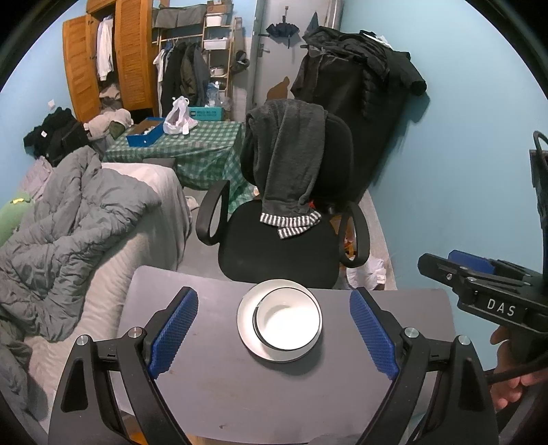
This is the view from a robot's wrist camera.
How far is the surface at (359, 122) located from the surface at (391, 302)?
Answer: 0.78 m
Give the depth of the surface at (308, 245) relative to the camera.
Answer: 0.82 m
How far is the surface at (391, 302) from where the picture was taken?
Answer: 0.48 m
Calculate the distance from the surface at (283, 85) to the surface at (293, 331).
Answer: 2.82 m
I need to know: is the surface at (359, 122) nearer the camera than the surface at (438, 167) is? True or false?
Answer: false
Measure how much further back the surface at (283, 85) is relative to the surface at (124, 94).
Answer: 0.85 m
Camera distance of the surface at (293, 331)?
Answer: 0.32 m
